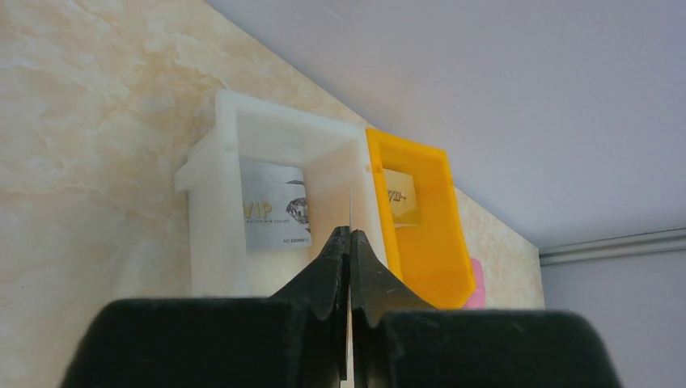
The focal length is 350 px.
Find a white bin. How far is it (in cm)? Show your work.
Location: (268, 132)
Edge pixels: (188, 201), (370, 172)
Apparent size = √((370 - 188)² + (201 - 172)²) = 184 px
True size ≈ 13.1 cm
Distance from the camera = focal length · true size / apparent size = 350 · 13.1 / 184 = 24.9 cm
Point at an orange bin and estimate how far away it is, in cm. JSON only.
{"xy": [427, 256], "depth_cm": 35.4}
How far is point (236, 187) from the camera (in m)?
0.191
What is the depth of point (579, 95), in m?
0.349
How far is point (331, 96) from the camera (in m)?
0.380
